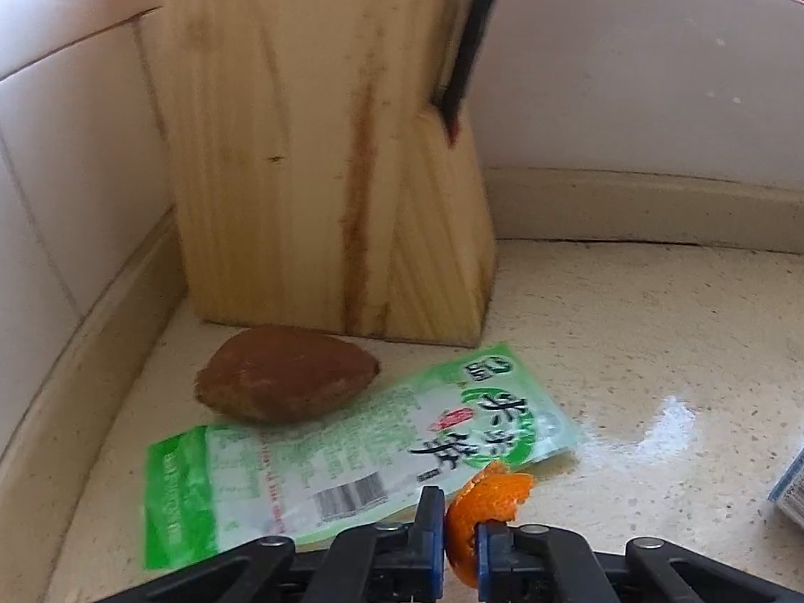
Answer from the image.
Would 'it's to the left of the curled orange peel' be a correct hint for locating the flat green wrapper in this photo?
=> Yes
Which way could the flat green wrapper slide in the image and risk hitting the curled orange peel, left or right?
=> Right
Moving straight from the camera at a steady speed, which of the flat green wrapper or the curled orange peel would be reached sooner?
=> The curled orange peel
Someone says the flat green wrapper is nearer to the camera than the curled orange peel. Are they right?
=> No
